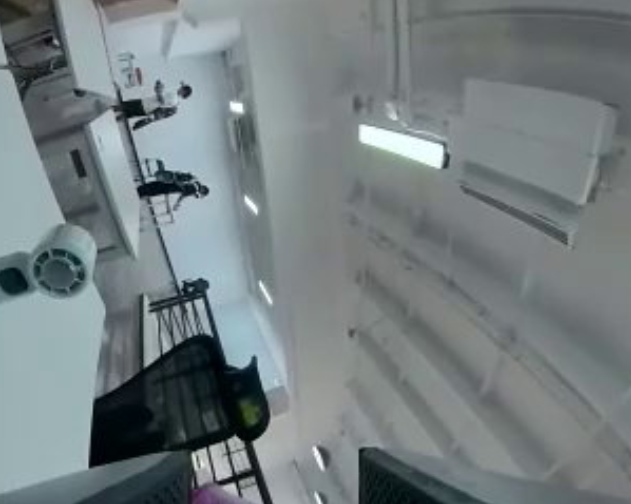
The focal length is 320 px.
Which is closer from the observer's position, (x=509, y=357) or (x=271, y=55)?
(x=509, y=357)

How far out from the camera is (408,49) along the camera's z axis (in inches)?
85.35

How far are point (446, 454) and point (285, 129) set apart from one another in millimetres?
4762

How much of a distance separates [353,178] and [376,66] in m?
1.654

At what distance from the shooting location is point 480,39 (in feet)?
6.721

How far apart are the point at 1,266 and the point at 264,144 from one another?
3873 millimetres

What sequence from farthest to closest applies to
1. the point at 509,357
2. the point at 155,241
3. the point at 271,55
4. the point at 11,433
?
the point at 155,241, the point at 271,55, the point at 509,357, the point at 11,433

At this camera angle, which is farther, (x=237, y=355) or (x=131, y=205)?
(x=237, y=355)

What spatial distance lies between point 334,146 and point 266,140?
90.2cm

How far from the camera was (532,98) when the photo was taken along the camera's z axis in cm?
148.3

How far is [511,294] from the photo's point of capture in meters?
2.648

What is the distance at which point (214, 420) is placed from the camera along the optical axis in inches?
39.03

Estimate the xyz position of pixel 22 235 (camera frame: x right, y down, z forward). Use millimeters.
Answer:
(-477, -45, 400)

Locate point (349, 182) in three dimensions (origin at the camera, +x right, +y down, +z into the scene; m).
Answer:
(0.475, -0.975, 4.491)

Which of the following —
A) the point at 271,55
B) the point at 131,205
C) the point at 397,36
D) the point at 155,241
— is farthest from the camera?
the point at 155,241

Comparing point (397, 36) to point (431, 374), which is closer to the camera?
point (397, 36)

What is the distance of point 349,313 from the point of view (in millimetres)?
5501

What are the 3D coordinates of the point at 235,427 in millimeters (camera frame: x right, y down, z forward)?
(-265, 596, 955)

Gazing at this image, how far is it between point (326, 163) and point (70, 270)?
13.789ft

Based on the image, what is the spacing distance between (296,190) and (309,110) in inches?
40.66

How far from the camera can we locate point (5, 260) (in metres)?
0.220

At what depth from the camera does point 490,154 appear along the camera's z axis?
72.77 inches

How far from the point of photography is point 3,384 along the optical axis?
25.6 centimetres
